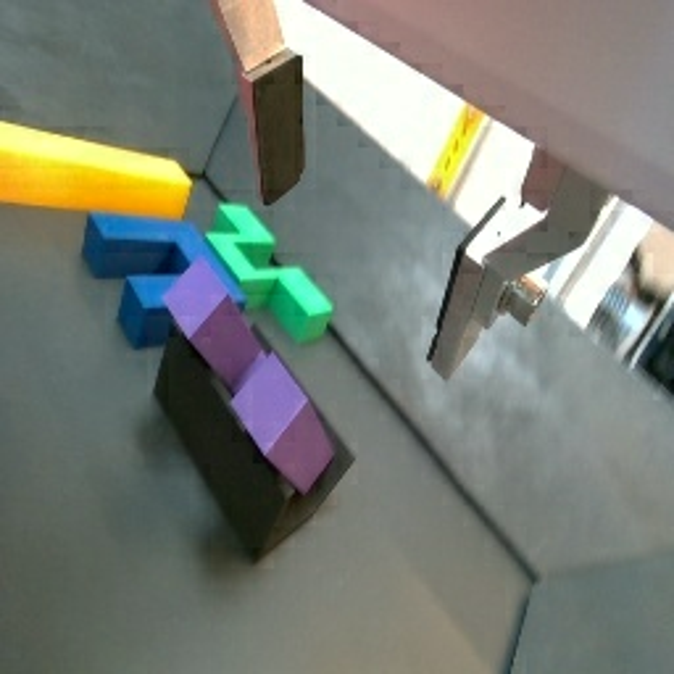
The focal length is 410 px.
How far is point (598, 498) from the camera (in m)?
0.39
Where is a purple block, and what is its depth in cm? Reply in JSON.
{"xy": [269, 404], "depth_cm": 21.2}
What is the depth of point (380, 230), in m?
0.52
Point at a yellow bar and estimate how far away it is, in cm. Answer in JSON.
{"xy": [35, 167], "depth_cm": 34.4}
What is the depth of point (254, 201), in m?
0.56
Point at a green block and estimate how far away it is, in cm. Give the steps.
Location: (296, 301)
Edge pixels: (281, 320), (316, 289)
Size in pixels = sqrt((316 - 281)^2 + (320 - 289)^2) = 47 px
Physical size: about 4.8 cm
Distance from the camera = focal length * physical size / size in pixels = 410 * 4.8 / 47 = 41.9 cm
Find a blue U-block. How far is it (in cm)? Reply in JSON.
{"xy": [151, 254], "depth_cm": 36.5}
